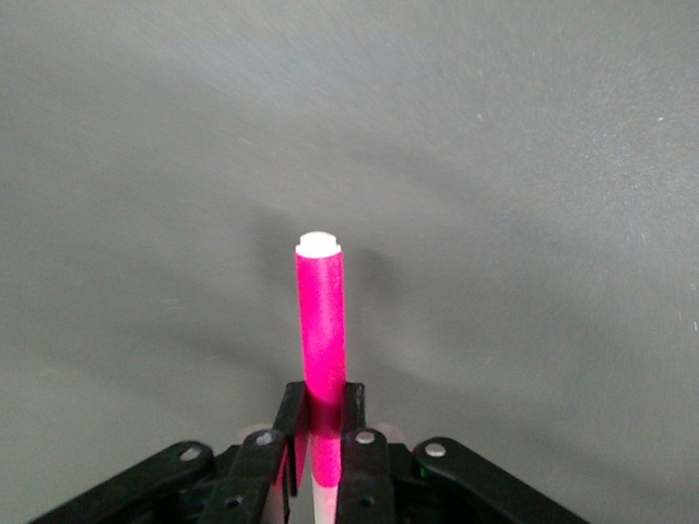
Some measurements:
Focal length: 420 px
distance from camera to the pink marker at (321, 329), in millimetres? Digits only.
142
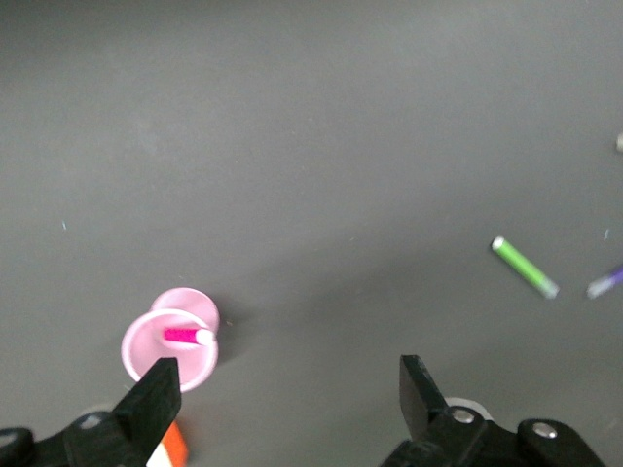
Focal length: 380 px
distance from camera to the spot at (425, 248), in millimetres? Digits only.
521
